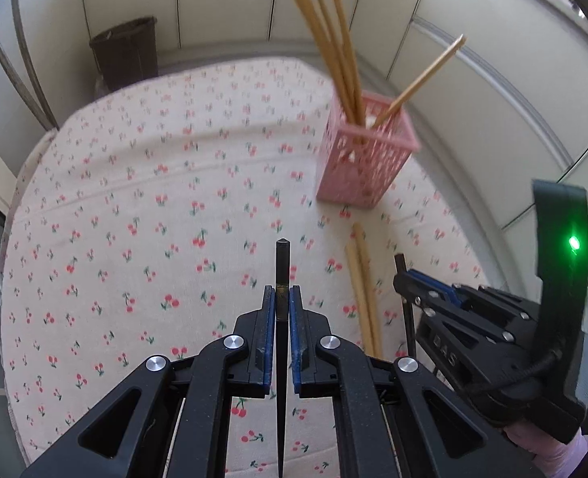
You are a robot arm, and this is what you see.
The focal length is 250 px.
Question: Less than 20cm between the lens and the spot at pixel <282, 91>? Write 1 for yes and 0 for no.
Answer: 0

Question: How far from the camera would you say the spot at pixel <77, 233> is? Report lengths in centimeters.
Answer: 19.8cm

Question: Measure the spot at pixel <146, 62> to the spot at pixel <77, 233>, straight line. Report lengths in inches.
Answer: 30.3in

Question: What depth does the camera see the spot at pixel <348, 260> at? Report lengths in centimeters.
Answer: 23.4cm

